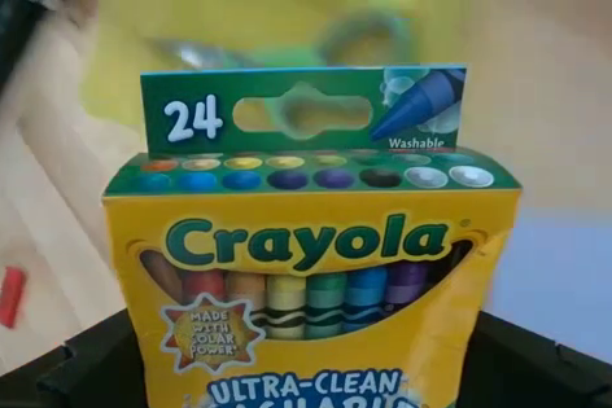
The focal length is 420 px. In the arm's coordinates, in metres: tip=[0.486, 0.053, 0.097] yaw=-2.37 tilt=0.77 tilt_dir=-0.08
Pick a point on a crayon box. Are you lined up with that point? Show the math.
Crayon box: pixel (309, 228)
Where the gripper would land if lowered straight down: (300, 308)
Error right in the image ≈ 0.021 m
Error up in the image ≈ 0.012 m
Image right, in the arm's axes = (cos(yaw), sin(yaw)) = (cos(-2.37), sin(-2.37)) = (-0.717, -0.697)
Image up, in the arm's axes = (-sin(yaw), cos(yaw)) = (0.697, -0.717)
Move = error right × image right + error up × image up = 0.021 × (-0.717, -0.697) + 0.012 × (0.697, -0.717) = (-0.007, -0.023) m
Target = tip + move = (0.486, 0.053) + (-0.007, -0.023) = (0.479, 0.030) m
Distance to move = √((-0.007)² + (-0.023)²) = 0.024 m
Lined up (within 0.02 m)? 0.024 ≥ 0.02, so no
